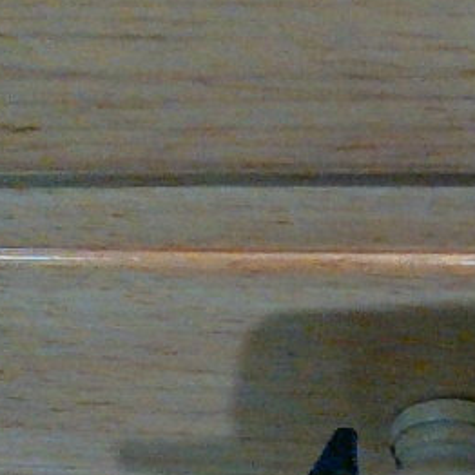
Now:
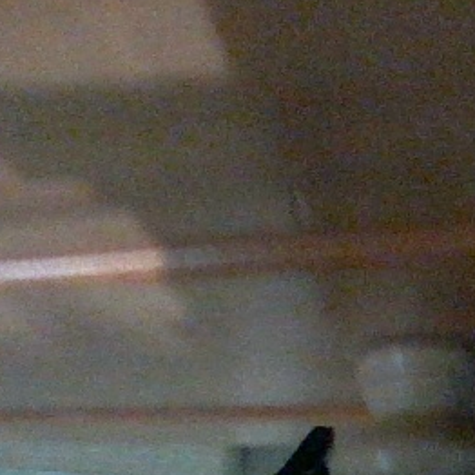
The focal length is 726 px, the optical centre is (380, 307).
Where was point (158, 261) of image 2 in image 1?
moved
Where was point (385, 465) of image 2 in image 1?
moved
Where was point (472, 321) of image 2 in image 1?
moved
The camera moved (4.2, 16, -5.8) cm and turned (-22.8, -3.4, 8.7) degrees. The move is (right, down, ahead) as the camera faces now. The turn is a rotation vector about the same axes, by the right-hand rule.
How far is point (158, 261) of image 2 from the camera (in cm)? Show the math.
Same point in image 1: it moved, so can't triangulate
Depth ≈ 7.9 cm
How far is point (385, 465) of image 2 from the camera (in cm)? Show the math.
Same point in image 1: it moved, so can't triangulate
Depth ≈ 8.5 cm
